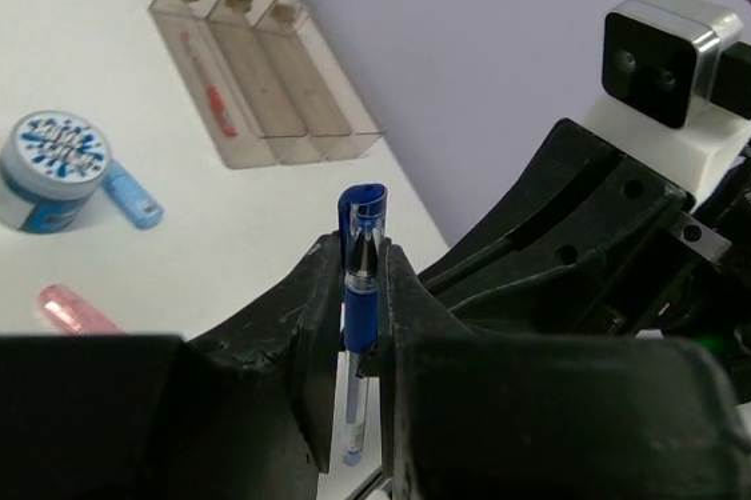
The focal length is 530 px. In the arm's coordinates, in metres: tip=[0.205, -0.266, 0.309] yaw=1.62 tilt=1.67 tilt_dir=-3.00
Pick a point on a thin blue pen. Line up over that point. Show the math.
Thin blue pen: pixel (362, 207)
Where the gripper would land: (20, 498)
Error right in the image ≈ -0.013 m (as if seen from straight overhead; perspective puts the point's pixel right of the landing spot)
Error up in the image ≈ -0.003 m
Image right, in the arm's axes = (cos(yaw), sin(yaw)) = (cos(1.62), sin(1.62)) = (-0.049, 0.999)
Image up, in the arm's axes = (-sin(yaw), cos(yaw)) = (-0.999, -0.049)
Move = error right * image right + error up * image up = -0.013 * (-0.049, 0.999) + (-0.003) * (-0.999, -0.049) = (0.004, -0.013) m
New position = tip + move = (0.205, -0.266) + (0.004, -0.013) = (0.209, -0.279) m
Length of the move = sqrt(0.004^2 + (-0.013)^2) = 0.014 m
Lined up before the move (within 0.02 m)? 0.014 < 0.02, so yes
